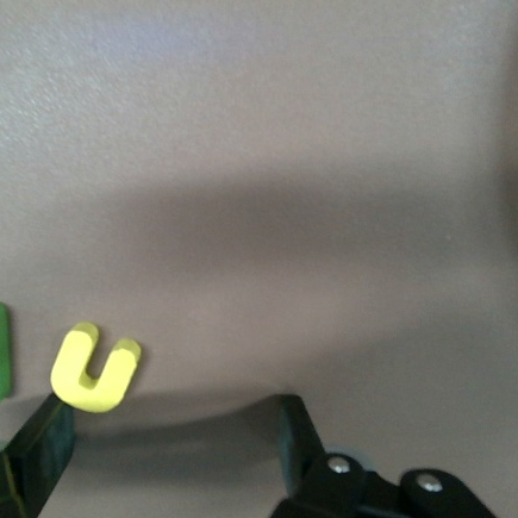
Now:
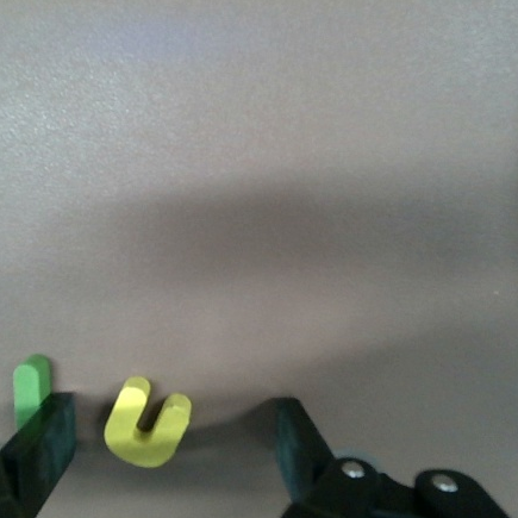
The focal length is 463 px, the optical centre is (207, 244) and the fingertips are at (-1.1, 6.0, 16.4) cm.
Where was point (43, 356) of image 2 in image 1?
[1, 304]
